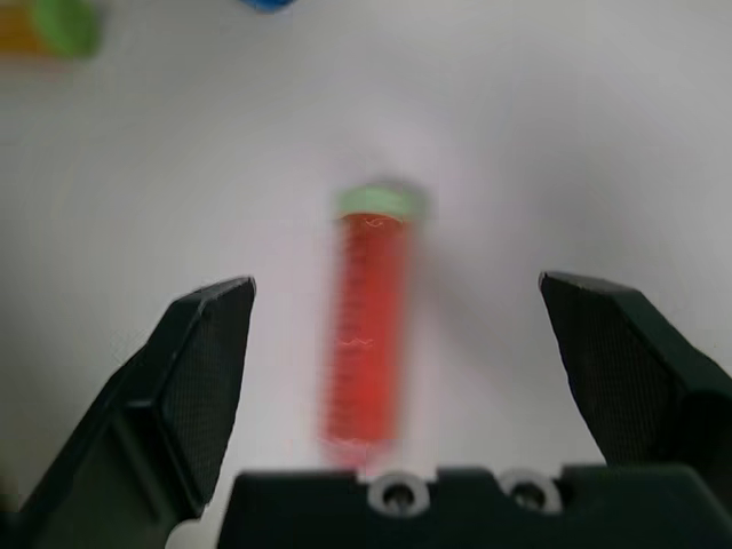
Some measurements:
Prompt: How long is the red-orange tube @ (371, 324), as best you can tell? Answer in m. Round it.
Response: About 0.11 m.

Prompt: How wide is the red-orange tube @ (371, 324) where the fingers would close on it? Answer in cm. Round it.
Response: About 3 cm.

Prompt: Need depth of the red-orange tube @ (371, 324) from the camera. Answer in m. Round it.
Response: About 0.18 m.

